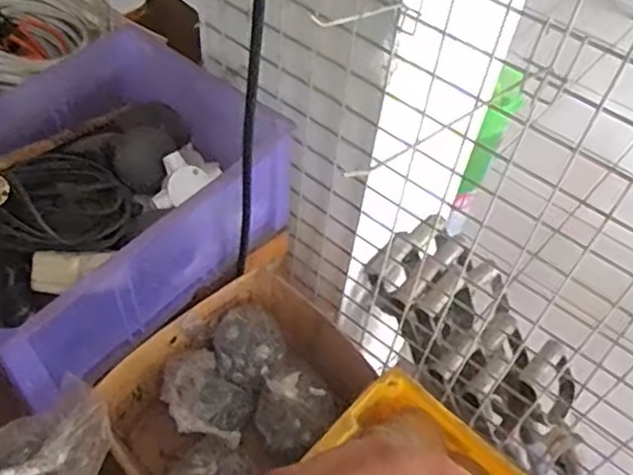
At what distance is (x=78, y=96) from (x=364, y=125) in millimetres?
404

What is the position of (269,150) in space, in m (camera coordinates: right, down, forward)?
(-0.055, -0.100, 0.758)

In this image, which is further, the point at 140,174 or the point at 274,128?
the point at 140,174

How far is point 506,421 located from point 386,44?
0.685 meters

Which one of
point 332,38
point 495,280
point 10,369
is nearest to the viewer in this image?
point 10,369

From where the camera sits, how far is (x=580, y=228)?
2.114 m

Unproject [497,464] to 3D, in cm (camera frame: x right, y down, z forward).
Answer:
(19.2, 24.4, 73.5)

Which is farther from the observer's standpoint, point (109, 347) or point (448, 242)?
point (448, 242)

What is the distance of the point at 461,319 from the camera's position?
3.565ft

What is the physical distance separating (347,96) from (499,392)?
1.916ft

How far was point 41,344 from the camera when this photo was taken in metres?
0.626

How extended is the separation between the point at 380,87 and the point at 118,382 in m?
0.457

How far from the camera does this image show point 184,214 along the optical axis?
2.344ft

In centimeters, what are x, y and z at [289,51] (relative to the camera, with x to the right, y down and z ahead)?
(-3.3, -21.9, 77.0)

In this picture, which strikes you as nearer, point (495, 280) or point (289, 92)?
point (289, 92)

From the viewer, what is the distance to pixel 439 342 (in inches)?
41.43

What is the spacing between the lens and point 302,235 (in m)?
1.034

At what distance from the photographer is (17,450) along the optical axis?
635 millimetres

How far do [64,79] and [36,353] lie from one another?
40.1 cm

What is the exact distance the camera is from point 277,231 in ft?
2.963

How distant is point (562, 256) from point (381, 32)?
152.8 cm

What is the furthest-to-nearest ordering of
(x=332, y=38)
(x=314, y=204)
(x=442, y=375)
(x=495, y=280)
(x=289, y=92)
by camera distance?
1. (x=495, y=280)
2. (x=442, y=375)
3. (x=314, y=204)
4. (x=289, y=92)
5. (x=332, y=38)

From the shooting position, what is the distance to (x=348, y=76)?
0.738m
